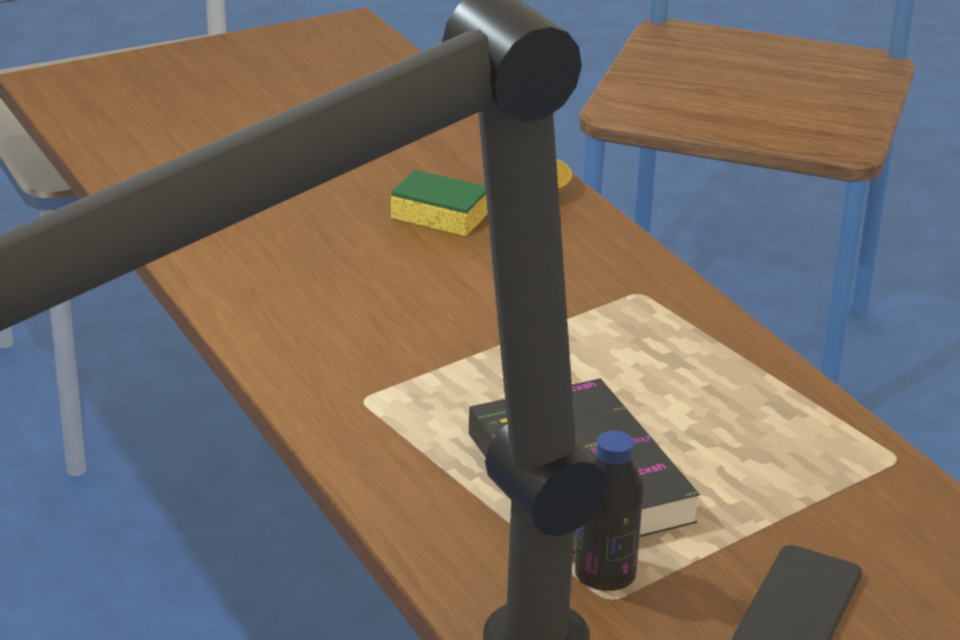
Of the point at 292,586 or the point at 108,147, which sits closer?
the point at 108,147

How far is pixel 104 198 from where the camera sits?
113.7 centimetres

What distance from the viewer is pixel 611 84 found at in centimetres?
293.8

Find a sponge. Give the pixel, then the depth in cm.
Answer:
[439,202], 218.0 cm

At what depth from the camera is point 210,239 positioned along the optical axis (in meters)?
2.168

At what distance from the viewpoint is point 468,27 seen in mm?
1277

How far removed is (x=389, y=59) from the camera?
2591 millimetres

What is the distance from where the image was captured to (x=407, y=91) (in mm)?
1223

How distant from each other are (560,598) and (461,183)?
788 millimetres

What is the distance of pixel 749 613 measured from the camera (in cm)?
163.6

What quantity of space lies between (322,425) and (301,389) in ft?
0.215

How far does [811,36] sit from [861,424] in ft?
8.249

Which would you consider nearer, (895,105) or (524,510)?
(524,510)

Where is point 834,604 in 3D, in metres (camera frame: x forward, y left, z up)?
(1.649, -0.296, -0.238)

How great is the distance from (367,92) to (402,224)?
99.4 cm

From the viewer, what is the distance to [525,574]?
1.514m

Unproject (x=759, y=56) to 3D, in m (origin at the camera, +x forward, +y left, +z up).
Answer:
(3.041, -0.431, 0.406)

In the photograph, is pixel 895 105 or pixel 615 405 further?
pixel 895 105
